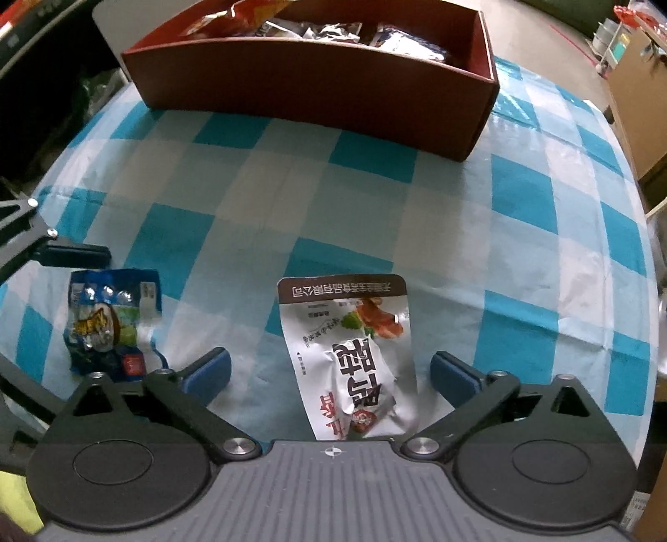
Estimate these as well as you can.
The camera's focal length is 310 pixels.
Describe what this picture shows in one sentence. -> A robot gripper is positioned over a table with a checkered cloth, with a white and brown packet between its fingers, a blue packet to the left, and a reddish-brown box of packets behind.
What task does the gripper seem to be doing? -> Picking up a snack packet
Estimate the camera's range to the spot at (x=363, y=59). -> roughly 14.3 cm
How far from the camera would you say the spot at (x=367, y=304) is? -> roughly 13.0 cm
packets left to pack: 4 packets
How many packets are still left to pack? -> 4 packets
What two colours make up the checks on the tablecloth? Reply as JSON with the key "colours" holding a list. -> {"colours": ["blue", "white"]}
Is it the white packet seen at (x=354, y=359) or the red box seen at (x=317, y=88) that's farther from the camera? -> the red box
